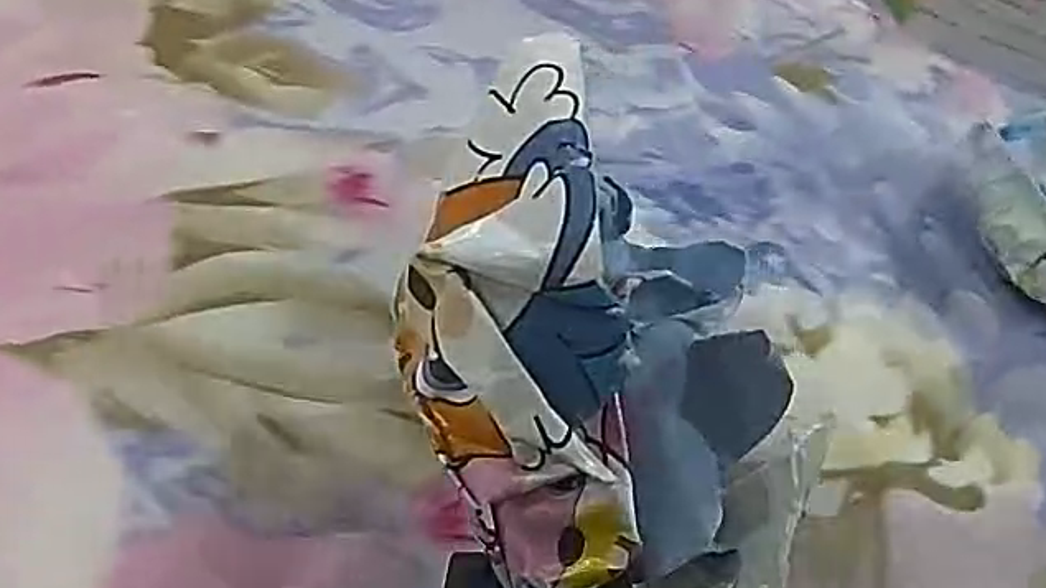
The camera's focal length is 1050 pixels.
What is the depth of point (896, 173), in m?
0.259
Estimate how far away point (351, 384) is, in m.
0.167
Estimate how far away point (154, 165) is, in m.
0.183
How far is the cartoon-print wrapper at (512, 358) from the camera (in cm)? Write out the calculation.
Physical size ≈ 2.6 cm
Opposite edges: (403, 362), (627, 355)
Size in the image = √((627 - 403)² + (362 - 355)²) = 224 px
Depth = focal length × physical size / size in the image = 1050 × 2.6 / 224 = 12.2 cm
